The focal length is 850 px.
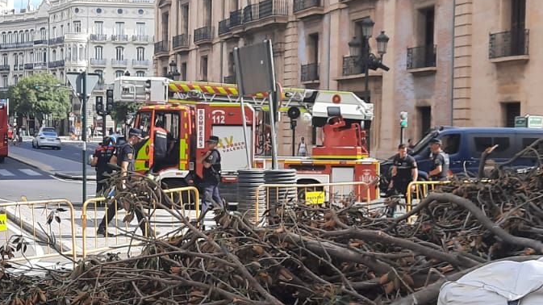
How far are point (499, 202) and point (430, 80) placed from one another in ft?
69.0

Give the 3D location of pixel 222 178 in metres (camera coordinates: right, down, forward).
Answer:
(-1.04, 0.56, 18.11)

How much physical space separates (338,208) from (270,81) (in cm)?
256

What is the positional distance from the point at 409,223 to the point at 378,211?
4.27 ft

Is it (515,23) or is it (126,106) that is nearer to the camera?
(515,23)

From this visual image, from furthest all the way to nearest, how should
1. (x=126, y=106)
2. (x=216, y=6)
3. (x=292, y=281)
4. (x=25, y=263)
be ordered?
1. (x=126, y=106)
2. (x=216, y=6)
3. (x=25, y=263)
4. (x=292, y=281)

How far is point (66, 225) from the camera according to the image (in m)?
14.2

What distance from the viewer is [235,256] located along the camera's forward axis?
616 cm

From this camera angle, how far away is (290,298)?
20.7 ft

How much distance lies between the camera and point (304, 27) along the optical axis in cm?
3662

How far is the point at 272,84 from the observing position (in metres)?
9.87

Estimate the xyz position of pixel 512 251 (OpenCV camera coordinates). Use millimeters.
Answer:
(2050, 839, 7111)

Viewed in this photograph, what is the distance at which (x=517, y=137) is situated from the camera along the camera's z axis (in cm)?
1726

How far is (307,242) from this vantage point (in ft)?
21.0

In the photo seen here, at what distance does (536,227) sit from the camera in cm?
731

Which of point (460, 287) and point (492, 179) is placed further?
point (492, 179)

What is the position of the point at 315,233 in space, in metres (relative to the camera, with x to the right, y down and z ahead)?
(0.35, 0.65, 6.80)

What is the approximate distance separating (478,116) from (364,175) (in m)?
8.88

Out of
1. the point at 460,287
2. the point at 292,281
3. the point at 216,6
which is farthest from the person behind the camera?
the point at 216,6

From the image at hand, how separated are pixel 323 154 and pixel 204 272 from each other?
13.6m

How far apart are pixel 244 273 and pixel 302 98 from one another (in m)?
14.0

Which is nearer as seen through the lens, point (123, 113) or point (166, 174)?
point (166, 174)

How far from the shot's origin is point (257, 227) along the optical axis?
7318mm
